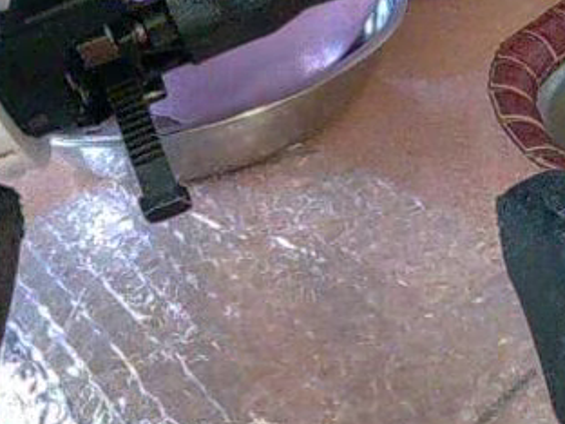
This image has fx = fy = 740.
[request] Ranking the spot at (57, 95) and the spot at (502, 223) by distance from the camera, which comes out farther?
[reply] The spot at (57, 95).
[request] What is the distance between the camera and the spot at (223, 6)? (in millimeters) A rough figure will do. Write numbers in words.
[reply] One hundred sixty-two millimetres.
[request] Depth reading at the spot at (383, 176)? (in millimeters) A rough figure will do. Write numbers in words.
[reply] Two hundred thirty-four millimetres.
